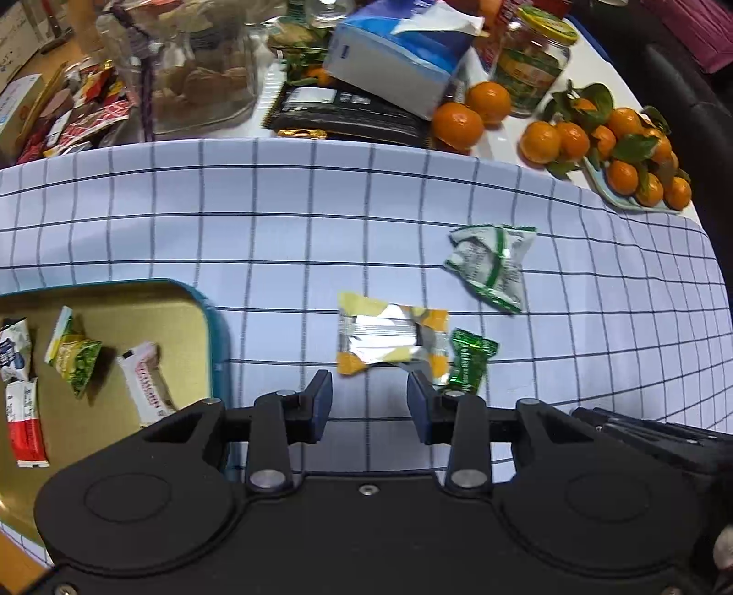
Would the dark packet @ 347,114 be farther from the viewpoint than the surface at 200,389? yes
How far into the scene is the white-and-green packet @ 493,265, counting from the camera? 22.5 cm
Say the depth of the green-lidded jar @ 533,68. 25.0 cm
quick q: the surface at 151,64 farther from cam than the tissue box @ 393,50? no
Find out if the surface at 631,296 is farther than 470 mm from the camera no
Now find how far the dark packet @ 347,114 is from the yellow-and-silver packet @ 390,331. 18.3 cm
